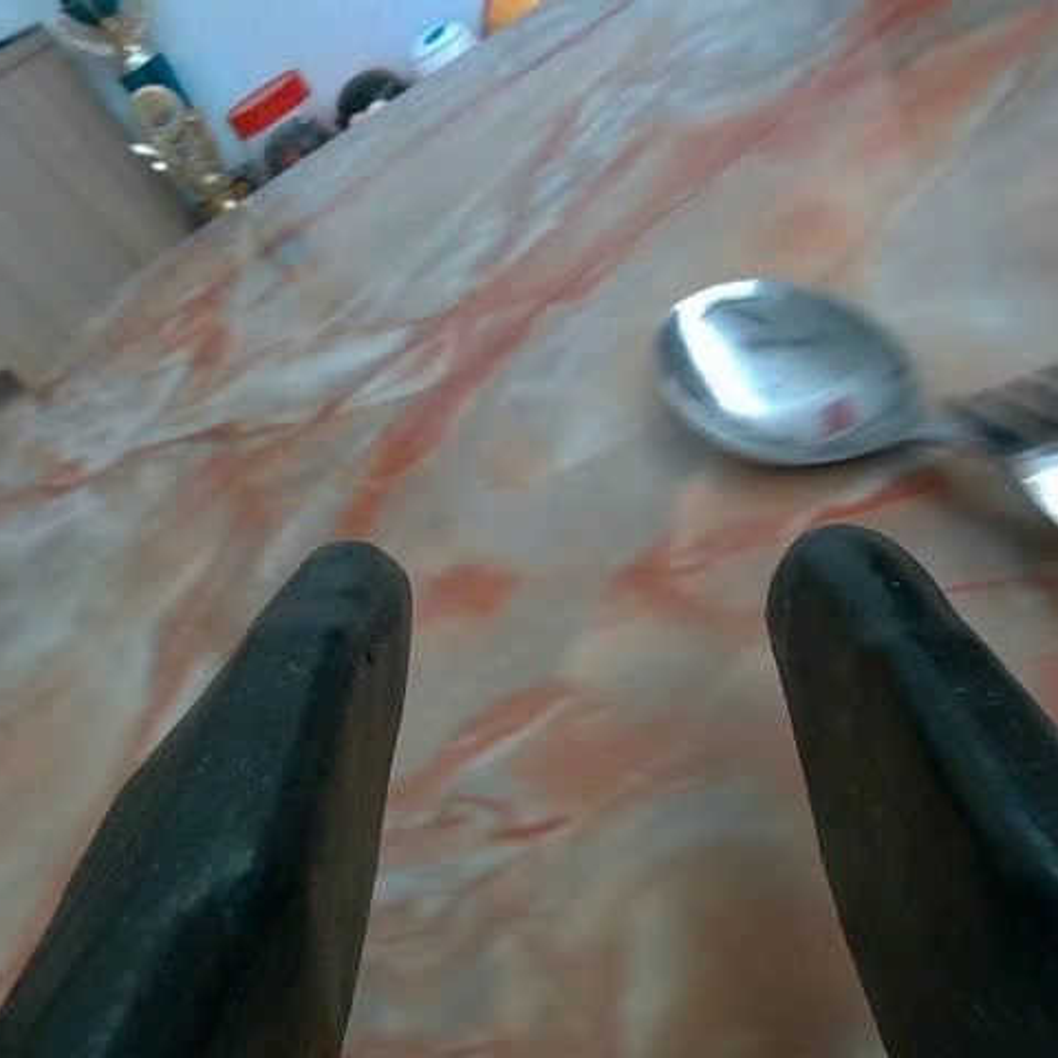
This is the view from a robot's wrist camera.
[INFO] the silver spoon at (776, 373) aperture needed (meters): 0.049
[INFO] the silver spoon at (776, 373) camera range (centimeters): 17.1
